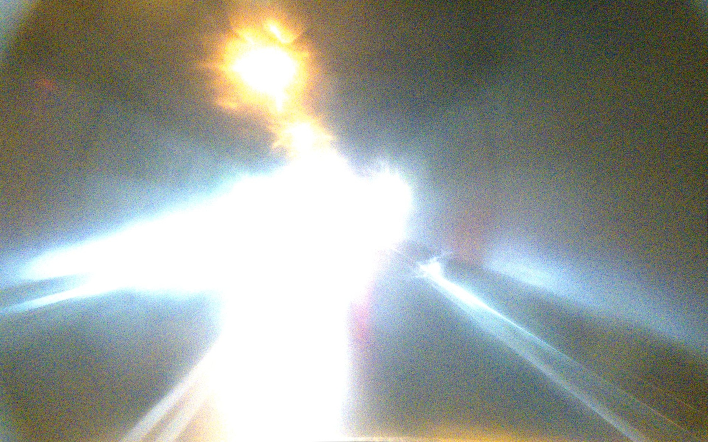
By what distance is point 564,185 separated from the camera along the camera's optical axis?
10620mm

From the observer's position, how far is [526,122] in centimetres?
1257

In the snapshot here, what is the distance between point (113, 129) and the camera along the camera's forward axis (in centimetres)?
1642

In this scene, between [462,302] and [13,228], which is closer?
[462,302]

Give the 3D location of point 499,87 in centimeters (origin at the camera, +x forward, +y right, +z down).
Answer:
(1319, 311, -276)

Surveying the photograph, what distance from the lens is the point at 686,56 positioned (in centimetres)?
662

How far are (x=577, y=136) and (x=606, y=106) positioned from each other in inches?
44.5

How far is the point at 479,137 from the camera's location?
1645cm

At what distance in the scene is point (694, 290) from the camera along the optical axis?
6.45 m

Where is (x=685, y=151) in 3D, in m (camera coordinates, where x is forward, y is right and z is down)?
(6.67, 3.65, -0.71)

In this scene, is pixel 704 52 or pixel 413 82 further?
pixel 413 82

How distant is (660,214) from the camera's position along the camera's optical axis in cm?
727

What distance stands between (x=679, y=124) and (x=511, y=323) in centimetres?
306

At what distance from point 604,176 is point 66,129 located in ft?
38.5

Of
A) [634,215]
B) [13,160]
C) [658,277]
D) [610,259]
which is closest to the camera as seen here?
[658,277]

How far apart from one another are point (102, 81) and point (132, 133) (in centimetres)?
344

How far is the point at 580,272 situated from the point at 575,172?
1733 mm

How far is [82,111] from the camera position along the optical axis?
14.5 m

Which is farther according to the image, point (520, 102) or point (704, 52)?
point (520, 102)

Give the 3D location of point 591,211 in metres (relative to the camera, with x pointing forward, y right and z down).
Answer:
(9.32, 3.62, -0.09)

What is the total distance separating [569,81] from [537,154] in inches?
78.9

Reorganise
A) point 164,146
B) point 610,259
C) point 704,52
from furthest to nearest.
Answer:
point 164,146
point 610,259
point 704,52

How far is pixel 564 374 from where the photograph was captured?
5812 millimetres
